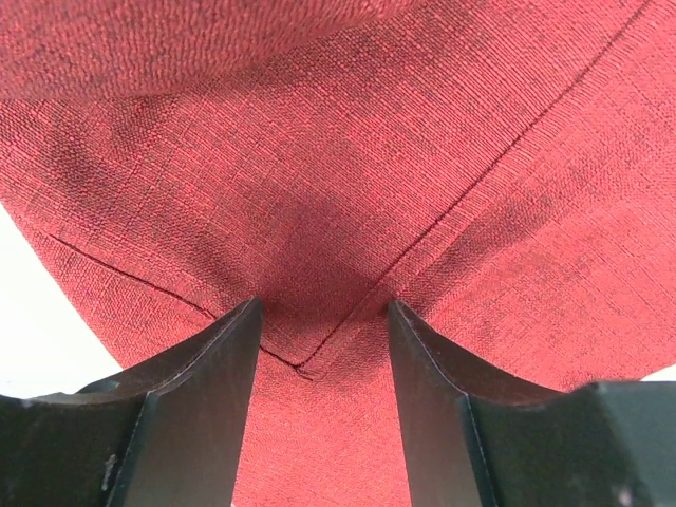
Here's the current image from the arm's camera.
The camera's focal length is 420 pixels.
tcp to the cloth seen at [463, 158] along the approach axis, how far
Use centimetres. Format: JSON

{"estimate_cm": 2.5}

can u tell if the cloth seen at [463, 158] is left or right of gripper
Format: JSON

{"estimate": "right"}

